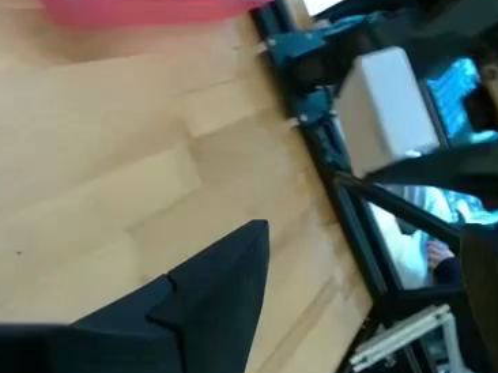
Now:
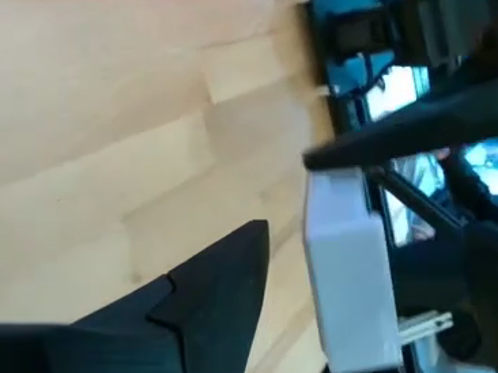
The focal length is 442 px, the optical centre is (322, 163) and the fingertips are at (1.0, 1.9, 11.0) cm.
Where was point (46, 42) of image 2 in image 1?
[54, 99]
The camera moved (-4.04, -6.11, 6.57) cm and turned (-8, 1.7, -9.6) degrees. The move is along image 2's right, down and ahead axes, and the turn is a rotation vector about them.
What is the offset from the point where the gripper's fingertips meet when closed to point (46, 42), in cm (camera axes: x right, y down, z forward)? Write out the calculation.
Match in image 1: (54, 99)
Lens distortion: small
Corrected for the turn = (54, 99) rotated by (8, -1.7, 9.6) degrees = (46, -16)
Shift in y = -16 - 42 = -58 px
Pixels from centre = -16 - 163 = -179 px
Depth = (focal length * move down - pixels from centre * move ahead) / shift = (442 * (-6.11) - (-179) * 6.57) / (-58) = (-2700.62 - (-1176.03)) / (-58) = -1524.59 / (-58) = 26.3 cm
Right of the camera: about -16.6 cm
Down from the camera: about -7.3 cm
Offset = (right, down, depth) - fingertips = (-16.6, -7.3, 26.3) - (1.0, 1.9, 11.0) = (-17.6, -9.2, 15.3) cm
Between the fingers? no
